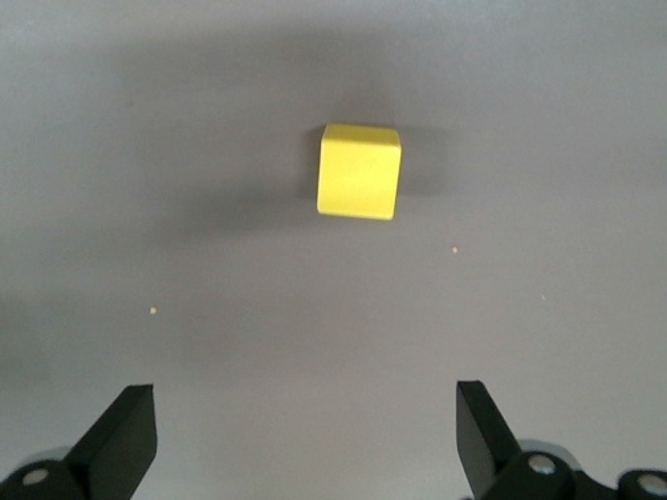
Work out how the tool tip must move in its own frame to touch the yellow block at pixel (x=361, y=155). Right 1.0 in / up 2.8 in / forward 6.6 in
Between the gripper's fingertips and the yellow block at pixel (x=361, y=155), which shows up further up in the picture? The yellow block at pixel (x=361, y=155)
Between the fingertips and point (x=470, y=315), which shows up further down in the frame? The fingertips
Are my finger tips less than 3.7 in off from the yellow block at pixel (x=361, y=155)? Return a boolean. False
